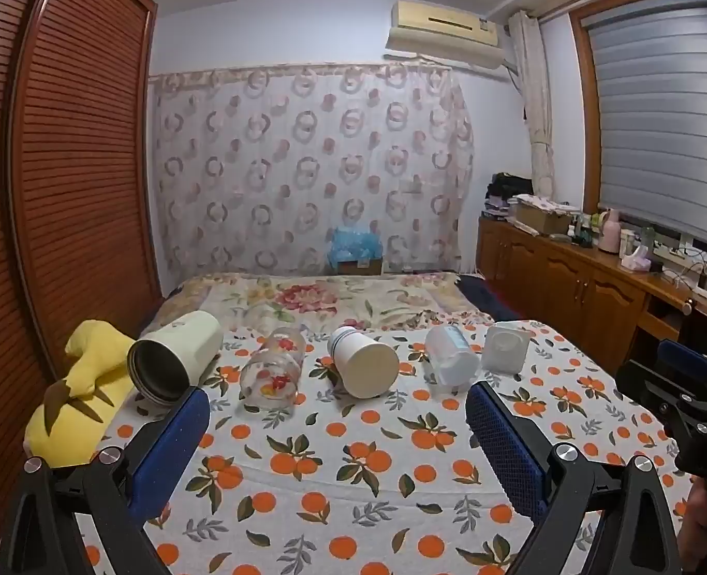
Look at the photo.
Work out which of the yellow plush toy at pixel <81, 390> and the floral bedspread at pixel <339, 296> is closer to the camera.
That would be the yellow plush toy.
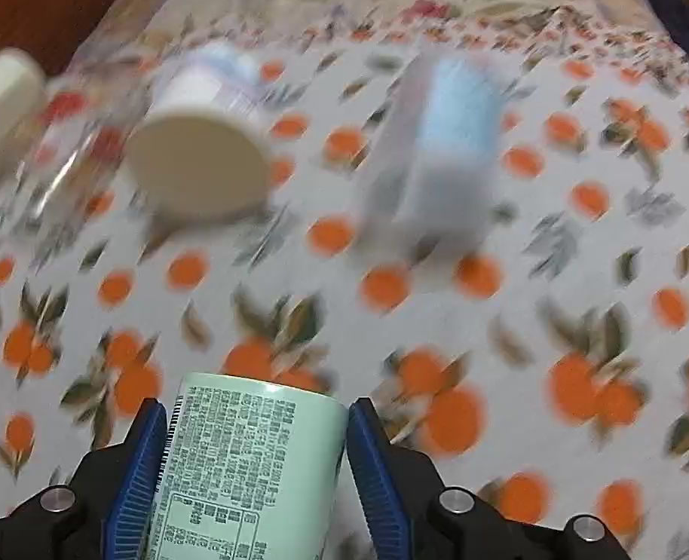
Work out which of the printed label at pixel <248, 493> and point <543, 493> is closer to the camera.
That would be the printed label at pixel <248, 493>.
